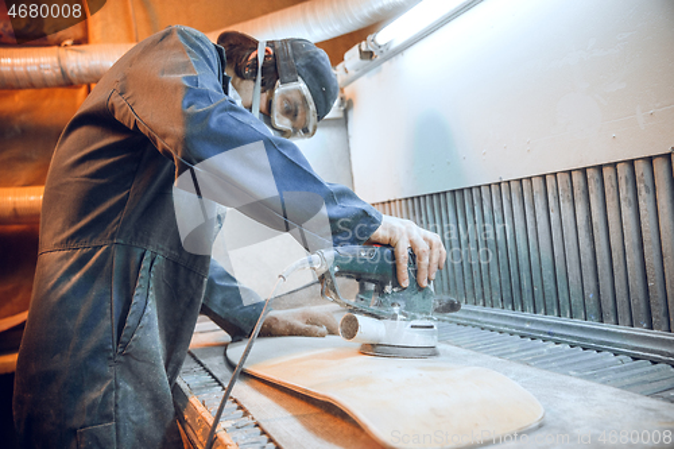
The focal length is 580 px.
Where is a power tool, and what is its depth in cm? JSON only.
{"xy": [383, 301], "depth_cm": 130.3}
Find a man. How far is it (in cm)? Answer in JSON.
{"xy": [139, 237], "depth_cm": 117.8}
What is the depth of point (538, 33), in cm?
144.6
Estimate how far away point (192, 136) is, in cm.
97.6
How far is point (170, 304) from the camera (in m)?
1.24
